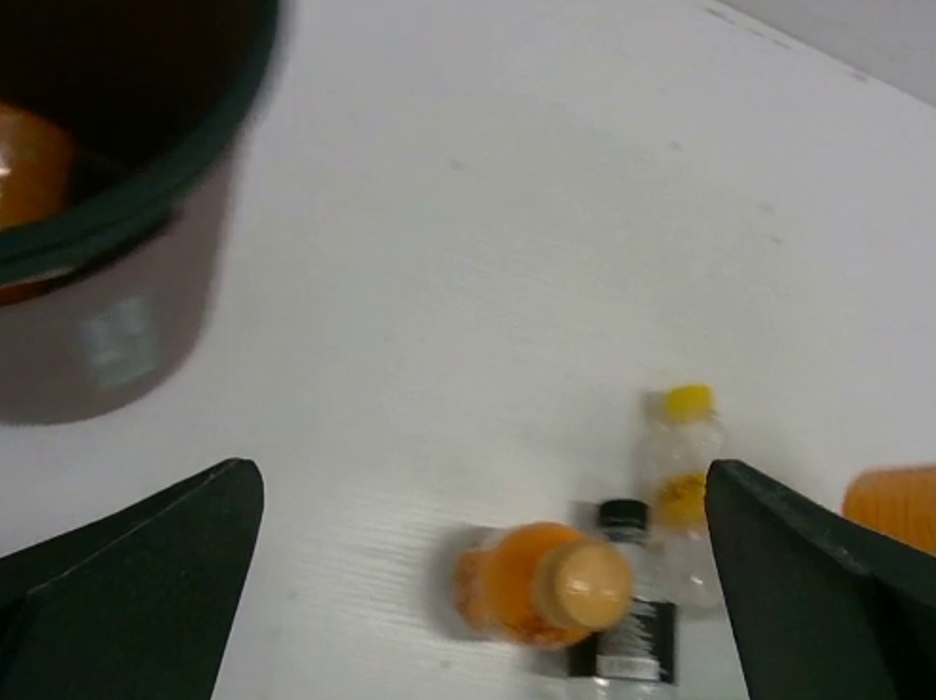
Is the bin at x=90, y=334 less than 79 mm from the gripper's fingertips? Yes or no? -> no
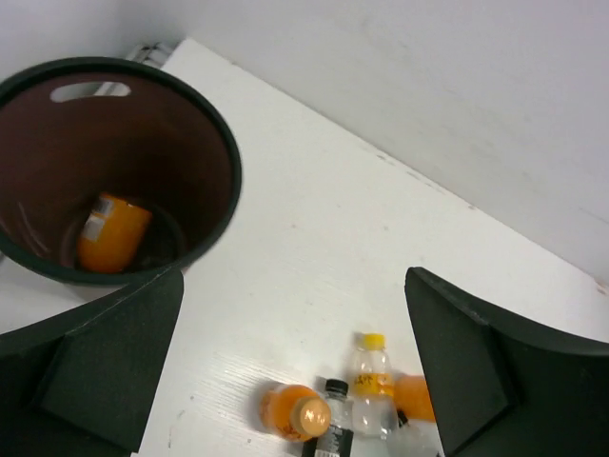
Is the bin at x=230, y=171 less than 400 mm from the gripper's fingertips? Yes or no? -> yes
